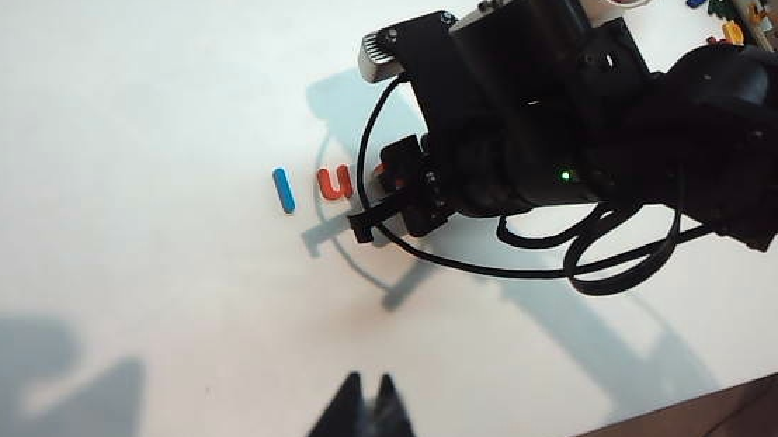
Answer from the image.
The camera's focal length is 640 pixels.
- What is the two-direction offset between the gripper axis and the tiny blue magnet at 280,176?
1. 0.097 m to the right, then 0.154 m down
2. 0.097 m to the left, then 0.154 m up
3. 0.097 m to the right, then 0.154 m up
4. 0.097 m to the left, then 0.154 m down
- 4.
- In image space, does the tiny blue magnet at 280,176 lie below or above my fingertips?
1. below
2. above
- 2.
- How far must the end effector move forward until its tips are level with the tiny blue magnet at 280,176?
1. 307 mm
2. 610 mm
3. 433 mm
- 1.
